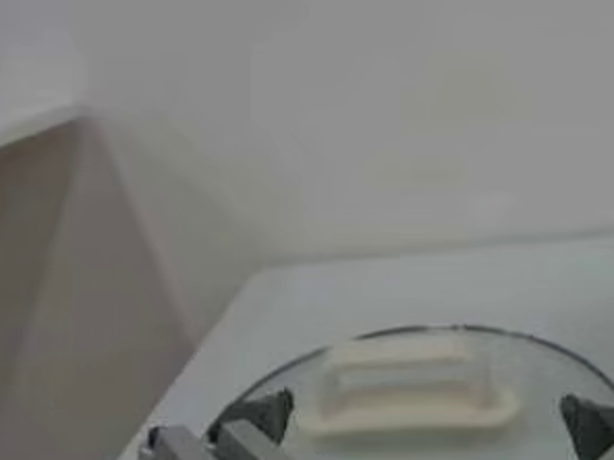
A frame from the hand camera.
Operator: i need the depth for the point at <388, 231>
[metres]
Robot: About 0.724 m
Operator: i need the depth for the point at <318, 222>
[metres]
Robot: About 0.742 m
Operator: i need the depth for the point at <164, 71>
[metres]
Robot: About 0.735 m
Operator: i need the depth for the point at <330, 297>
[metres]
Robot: About 0.654 m
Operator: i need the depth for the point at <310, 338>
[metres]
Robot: About 0.581 m
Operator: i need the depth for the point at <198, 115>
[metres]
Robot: About 0.740 m
